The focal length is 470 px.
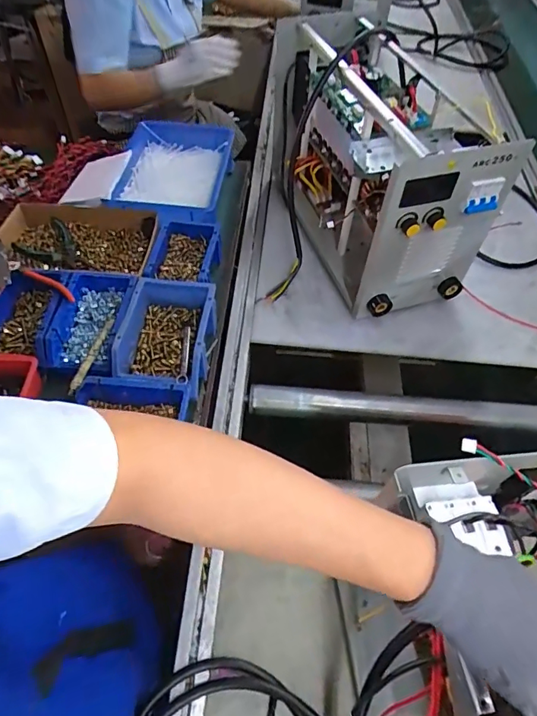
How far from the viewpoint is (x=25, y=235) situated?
0.840m

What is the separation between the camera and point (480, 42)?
1456 mm

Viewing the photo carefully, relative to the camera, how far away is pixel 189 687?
51.6cm

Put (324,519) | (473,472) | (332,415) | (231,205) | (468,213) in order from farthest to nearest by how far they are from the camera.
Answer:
(231,205)
(332,415)
(468,213)
(473,472)
(324,519)

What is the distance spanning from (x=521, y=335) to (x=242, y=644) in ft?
2.114

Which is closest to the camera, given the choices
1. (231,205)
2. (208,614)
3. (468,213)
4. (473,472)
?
(473,472)

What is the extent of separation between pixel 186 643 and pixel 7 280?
0.526 meters

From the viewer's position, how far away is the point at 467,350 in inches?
30.44

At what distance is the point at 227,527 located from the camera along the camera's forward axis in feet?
0.951

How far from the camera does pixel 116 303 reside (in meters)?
0.743

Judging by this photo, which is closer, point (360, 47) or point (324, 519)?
point (324, 519)

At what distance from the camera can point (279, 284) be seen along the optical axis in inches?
32.94

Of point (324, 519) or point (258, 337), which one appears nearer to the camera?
point (324, 519)

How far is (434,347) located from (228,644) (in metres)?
0.521

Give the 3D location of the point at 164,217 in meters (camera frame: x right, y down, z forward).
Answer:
(-0.181, -0.247, 0.806)

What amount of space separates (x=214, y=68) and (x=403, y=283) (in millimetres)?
688

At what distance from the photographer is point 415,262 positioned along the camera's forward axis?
710 mm

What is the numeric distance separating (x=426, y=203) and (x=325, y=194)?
33.9 centimetres

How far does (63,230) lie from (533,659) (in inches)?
33.89

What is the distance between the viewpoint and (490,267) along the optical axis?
0.891 m

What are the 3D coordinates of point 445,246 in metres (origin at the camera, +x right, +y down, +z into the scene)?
(0.269, -0.170, 0.703)

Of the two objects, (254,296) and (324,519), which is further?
(254,296)

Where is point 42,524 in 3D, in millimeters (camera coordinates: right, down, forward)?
(-113, 83, 238)
